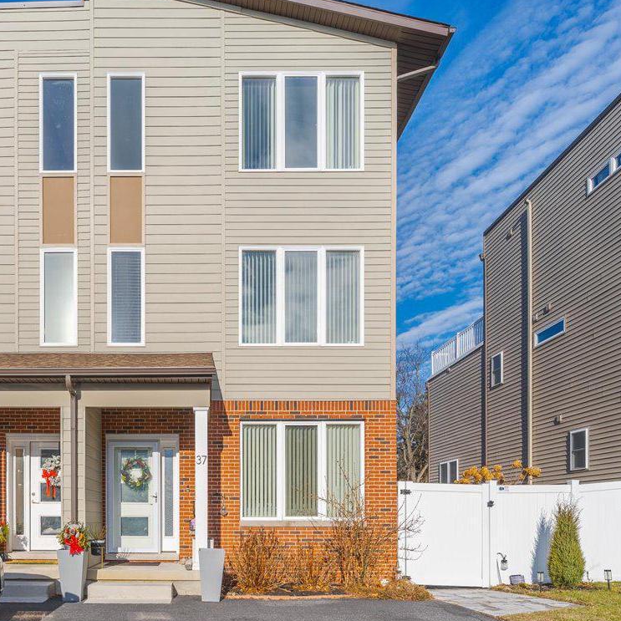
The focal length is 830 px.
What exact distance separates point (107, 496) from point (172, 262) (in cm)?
405

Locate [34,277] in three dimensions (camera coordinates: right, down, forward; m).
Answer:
(-4.61, -0.56, 13.95)

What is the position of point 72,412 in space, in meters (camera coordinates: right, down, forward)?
(-3.61, 1.54, 12.67)

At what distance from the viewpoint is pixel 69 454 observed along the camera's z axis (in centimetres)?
1266

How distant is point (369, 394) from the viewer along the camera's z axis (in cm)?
1375

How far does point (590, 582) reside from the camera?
14.1 m

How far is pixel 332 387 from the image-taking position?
13751mm

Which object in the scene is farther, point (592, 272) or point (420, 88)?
point (592, 272)

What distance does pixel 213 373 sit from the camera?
12.5m

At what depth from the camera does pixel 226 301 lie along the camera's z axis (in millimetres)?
13905

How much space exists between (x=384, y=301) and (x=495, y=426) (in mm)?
12935

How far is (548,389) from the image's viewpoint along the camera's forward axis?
2147 cm

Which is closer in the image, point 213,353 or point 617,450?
point 213,353

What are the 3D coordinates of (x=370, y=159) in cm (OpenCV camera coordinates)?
(102, -257, 1408)

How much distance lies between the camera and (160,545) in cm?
1386

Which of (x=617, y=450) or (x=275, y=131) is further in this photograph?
(x=617, y=450)

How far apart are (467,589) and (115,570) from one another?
5.73 metres

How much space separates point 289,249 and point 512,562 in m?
6.54

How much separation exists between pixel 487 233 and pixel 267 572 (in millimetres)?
17690

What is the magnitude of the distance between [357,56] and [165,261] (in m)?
4.81

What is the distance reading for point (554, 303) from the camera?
21.2 metres

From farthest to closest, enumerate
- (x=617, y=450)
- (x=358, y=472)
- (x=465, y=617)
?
(x=617, y=450) → (x=358, y=472) → (x=465, y=617)

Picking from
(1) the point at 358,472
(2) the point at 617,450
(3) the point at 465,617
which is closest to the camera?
(3) the point at 465,617
